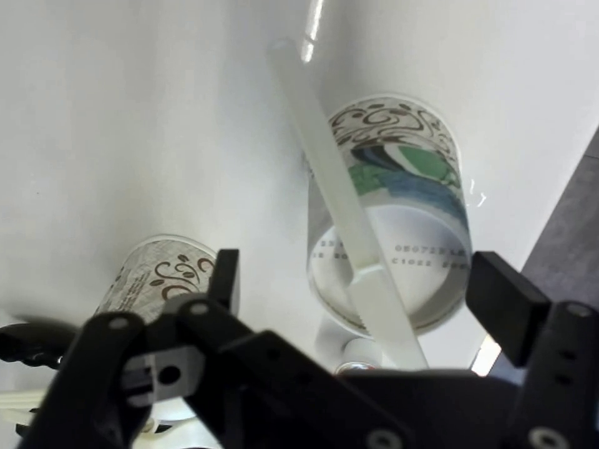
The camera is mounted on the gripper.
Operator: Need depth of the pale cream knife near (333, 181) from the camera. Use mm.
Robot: about 163 mm
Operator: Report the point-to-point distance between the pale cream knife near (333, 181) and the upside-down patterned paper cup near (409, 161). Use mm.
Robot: about 44 mm
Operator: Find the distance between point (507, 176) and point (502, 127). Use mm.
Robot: about 30 mm
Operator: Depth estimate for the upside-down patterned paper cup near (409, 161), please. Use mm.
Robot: about 191 mm
